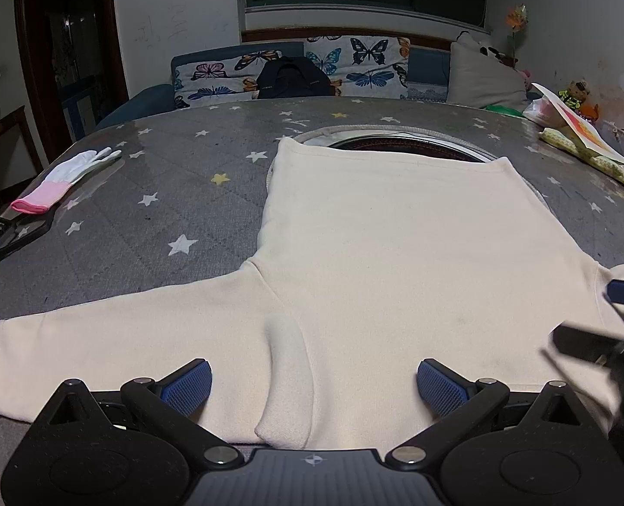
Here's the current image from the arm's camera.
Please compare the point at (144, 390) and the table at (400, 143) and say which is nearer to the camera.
point at (144, 390)
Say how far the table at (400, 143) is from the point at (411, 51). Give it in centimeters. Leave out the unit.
170.7
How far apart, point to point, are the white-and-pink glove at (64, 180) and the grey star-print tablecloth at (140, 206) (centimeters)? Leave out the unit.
17.0
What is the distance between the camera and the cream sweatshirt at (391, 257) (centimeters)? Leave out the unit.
21.4
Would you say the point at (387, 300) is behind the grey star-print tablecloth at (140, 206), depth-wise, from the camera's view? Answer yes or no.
no
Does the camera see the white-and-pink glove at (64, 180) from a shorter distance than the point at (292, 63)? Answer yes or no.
yes
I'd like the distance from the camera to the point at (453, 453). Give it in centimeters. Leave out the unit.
5.2
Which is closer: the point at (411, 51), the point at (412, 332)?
point at (412, 332)
